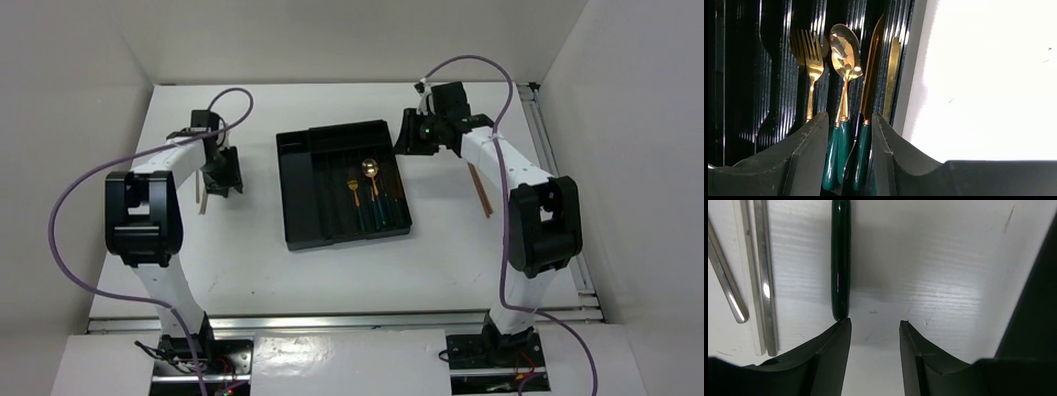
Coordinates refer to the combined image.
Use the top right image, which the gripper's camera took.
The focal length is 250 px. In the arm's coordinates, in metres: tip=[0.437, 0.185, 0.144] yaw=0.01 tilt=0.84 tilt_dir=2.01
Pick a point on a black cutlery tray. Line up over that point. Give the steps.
Black cutlery tray: at (738, 62)
Spot straight below the gripper: (888, 98)
Gap right in the picture ≈ -0.202 m
Gap up in the picture ≈ 0.028 m
Picture right, in the arm's axes = (cos(yaw), sin(yaw)) = (cos(0.01), sin(0.01)) = (1.000, 0.010)
Picture up, in the arm's axes = (-sin(yaw), cos(yaw)) = (-0.010, 1.000)
Move = gap right × picture right + gap up × picture up = -0.202 × (1.000, 0.010) + 0.028 × (-0.010, 1.000) = (-0.202, 0.026) m
New position = tip + move = (0.437, 0.185) + (-0.202, 0.026) = (0.235, 0.211) m
Length of the move = √((-0.202)² + 0.026²) = 0.204 m
Lined up to begin with (within 0.02 m)? 0.204 ≥ 0.02, so no
